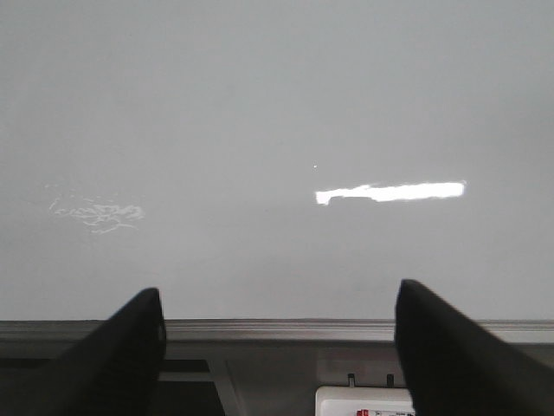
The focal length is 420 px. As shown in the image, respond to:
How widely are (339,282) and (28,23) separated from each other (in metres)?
0.374

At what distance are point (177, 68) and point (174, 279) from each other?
0.188 metres

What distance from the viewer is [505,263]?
332mm

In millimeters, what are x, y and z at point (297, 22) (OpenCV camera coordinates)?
(14, -148, 356)

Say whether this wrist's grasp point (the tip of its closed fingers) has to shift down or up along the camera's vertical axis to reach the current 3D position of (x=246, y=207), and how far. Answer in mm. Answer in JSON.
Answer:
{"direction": "up", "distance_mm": 24}

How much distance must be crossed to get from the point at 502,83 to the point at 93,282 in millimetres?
387

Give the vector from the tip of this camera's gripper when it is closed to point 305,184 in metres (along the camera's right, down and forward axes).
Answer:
(0.021, -0.044, 0.241)

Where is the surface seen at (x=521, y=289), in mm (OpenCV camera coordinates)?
(186, 70, 331)

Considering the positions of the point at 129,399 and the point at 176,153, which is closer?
the point at 129,399

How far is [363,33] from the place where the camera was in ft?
1.137

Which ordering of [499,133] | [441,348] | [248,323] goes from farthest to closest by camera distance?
[248,323] → [499,133] → [441,348]

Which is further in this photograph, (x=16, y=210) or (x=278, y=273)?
(x=16, y=210)

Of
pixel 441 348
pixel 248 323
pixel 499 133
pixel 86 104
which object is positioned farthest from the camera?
pixel 86 104

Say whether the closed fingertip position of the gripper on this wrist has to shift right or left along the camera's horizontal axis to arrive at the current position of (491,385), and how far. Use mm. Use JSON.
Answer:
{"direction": "right", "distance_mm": 34}

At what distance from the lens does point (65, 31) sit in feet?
1.297

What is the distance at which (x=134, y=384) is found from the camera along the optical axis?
3.72 inches

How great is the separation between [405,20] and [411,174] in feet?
0.403

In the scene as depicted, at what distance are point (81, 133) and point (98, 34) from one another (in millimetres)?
91

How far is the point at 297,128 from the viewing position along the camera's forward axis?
0.359 metres

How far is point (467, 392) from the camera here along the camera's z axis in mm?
79

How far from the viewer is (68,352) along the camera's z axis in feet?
0.266

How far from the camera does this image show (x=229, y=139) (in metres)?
0.369

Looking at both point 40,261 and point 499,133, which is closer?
point 499,133

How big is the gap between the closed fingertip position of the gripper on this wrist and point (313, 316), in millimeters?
252

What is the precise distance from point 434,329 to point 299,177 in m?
0.272

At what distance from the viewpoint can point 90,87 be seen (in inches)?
15.44

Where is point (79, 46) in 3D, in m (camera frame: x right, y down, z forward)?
(-0.185, -0.140, 0.393)
